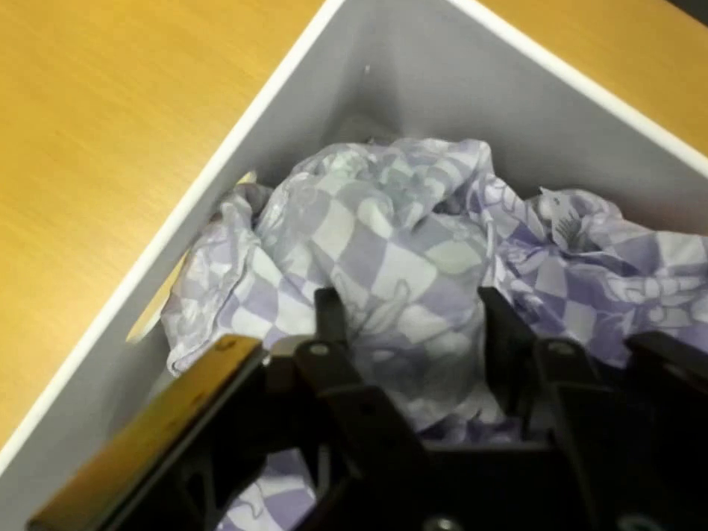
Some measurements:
Input: For the log: distance between the surface at [113, 66] and the surface at [630, 26] (cm)? Format: JSON
Output: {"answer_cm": 35.1}
Input: Given the surface at [437, 369] and the surface at [630, 26], return the one closer to the camera. Format: JSON
Output: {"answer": "surface at [437, 369]"}
Input: Next, the distance between the surface at [437, 369] and the surface at [150, 379]. Report lengths in cm. Format: JSON
Output: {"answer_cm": 21.0}
Input: What's the extra depth of the surface at [113, 66] beyond the surface at [194, 280] (cm)? Format: JSON
Output: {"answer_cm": 17.3}
Input: Please identify which of the surface at [239, 131] and the surface at [150, 379] is nearest the camera. Format: JSON
Output: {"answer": "surface at [239, 131]"}
